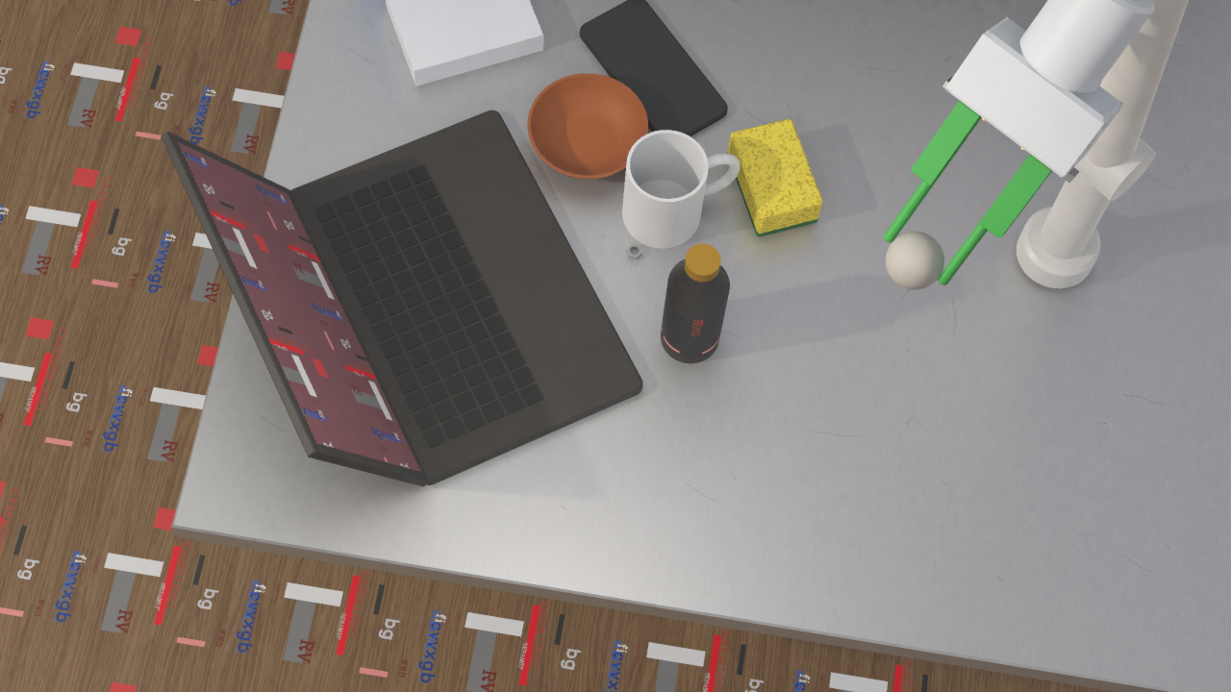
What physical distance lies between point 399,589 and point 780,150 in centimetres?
83.4

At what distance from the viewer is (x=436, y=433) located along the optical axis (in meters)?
1.81

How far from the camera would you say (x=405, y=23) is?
1966mm

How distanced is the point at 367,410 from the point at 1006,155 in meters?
0.67

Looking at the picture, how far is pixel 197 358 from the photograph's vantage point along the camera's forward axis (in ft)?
8.44

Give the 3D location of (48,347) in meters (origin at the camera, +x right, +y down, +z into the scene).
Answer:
(-0.710, 0.002, 2.569)

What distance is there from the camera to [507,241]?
1895mm

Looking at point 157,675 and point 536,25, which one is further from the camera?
point 157,675

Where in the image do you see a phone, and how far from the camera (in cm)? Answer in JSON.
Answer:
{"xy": [653, 67], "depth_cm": 198.1}

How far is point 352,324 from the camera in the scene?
6.073 feet

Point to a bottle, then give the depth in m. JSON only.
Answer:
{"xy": [694, 306], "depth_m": 1.759}

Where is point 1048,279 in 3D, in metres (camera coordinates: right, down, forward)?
(0.400, -0.062, 1.892)

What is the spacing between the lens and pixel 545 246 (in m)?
1.89

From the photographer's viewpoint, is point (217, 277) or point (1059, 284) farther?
point (217, 277)

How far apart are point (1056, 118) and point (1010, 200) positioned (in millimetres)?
78

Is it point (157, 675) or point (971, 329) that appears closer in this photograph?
point (971, 329)

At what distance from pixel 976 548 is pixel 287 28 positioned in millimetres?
1374

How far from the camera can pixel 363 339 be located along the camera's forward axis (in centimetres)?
184.9

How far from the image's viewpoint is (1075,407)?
1862 mm
